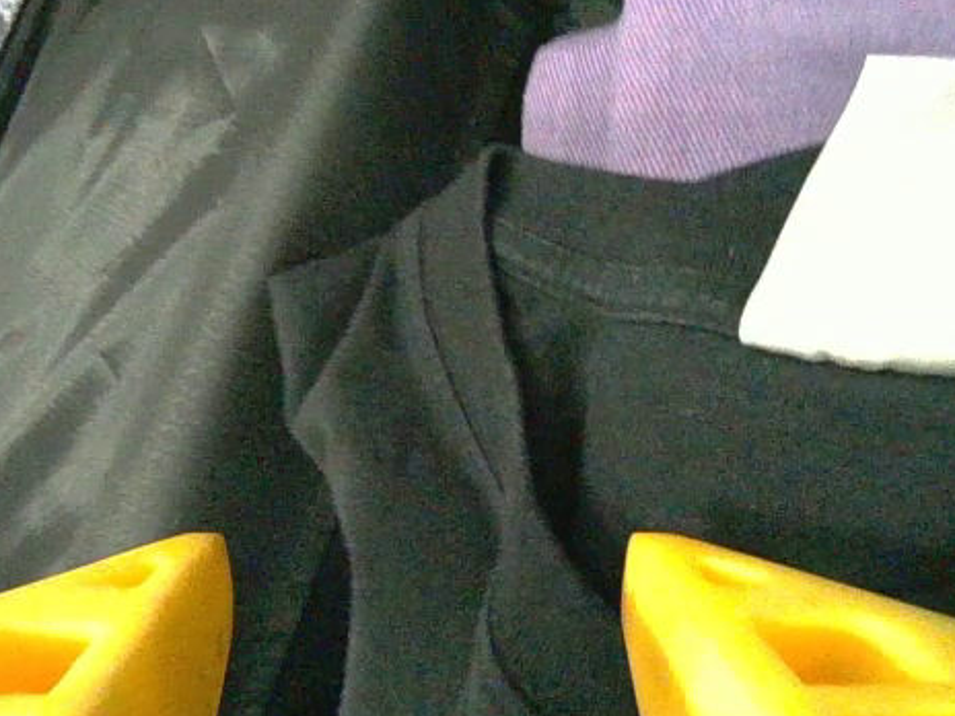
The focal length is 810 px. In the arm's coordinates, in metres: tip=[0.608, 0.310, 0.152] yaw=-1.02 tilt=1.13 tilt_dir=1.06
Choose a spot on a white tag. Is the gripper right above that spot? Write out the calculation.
White tag: at (918, 219)
Where the gripper would land: (577, 587)
Offset right in the image ≈ 0.052 m
Offset up in the image ≈ 0.041 m
Image right, in the arm's axes = (cos(yaw), sin(yaw)) = (cos(-1.02), sin(-1.02)) = (0.523, -0.852)
Image up, in the arm's axes = (-sin(yaw), cos(yaw)) = (0.852, 0.523)
Move = offset right × image right + offset up × image up = 0.052 × (0.523, -0.852) + 0.041 × (0.852, 0.523) = (0.062, -0.023) m
Goal = tip + move = (0.608, 0.310) + (0.062, -0.023) = (0.670, 0.287) m
Length of the move = √(0.062² + (-0.023)²) = 0.066 m
Lined up (within 0.02 m)? 0.066 ≥ 0.02, so no
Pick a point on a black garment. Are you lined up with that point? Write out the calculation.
Black garment: at (754, 463)
Where the gripper would land: (577, 587)
Offset right in the image ≈ 0.025 m
Offset up in the image ≈ 0.014 m
Image right, in the arm's axes = (cos(yaw), sin(yaw)) = (cos(-1.02), sin(-1.02)) = (0.523, -0.852)
Image up, in the arm's axes = (-sin(yaw), cos(yaw)) = (0.852, 0.523)
Move = offset right × image right + offset up × image up = 0.025 × (0.523, -0.852) + 0.014 × (0.852, 0.523) = (0.025, -0.014) m
Goal = tip + move = (0.608, 0.310) + (0.025, -0.014) = (0.633, 0.296) m
Length of the move = √(0.025² + (-0.014)²) = 0.029 m
Lined up (within 0.02 m)? 0.029 ≥ 0.02, so no
